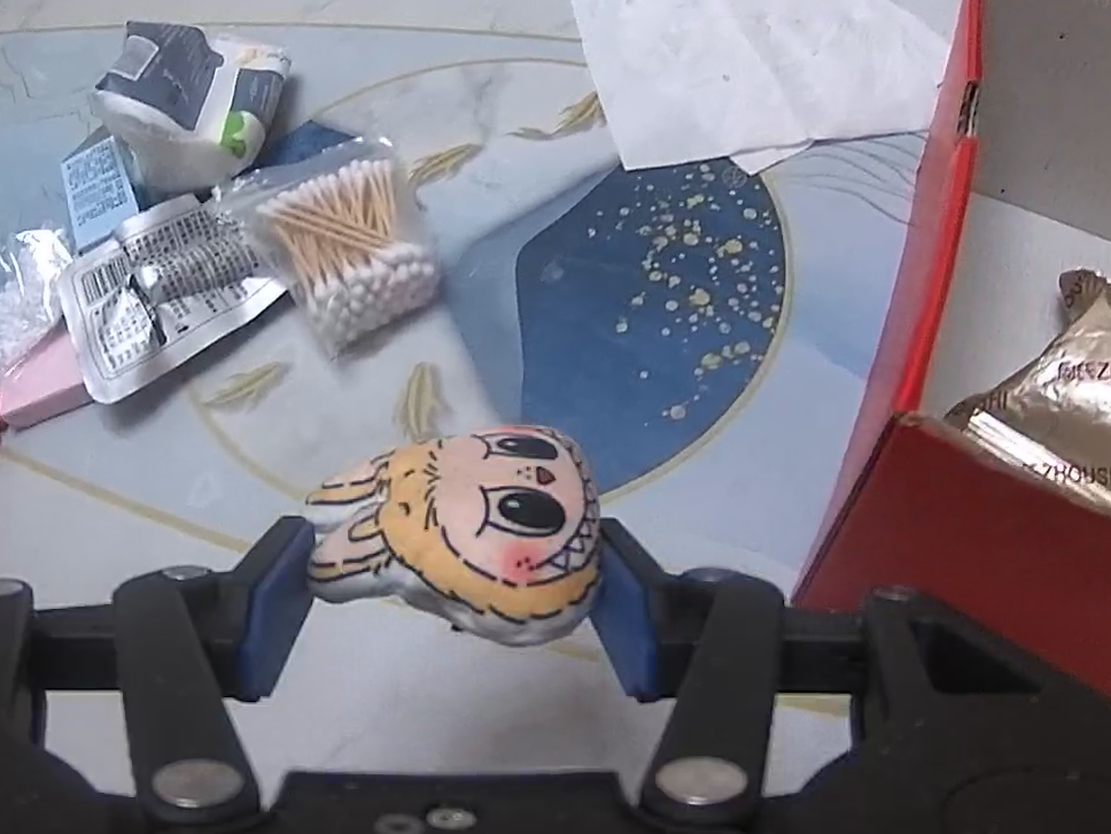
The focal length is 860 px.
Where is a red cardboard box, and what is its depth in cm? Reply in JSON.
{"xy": [1100, 134], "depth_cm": 25.5}
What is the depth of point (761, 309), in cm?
29.7
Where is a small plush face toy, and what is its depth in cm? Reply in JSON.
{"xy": [481, 529], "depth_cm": 12.9}
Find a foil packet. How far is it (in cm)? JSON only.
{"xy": [1093, 415], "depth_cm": 21.5}
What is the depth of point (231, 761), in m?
0.059
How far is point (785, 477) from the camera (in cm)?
25.6
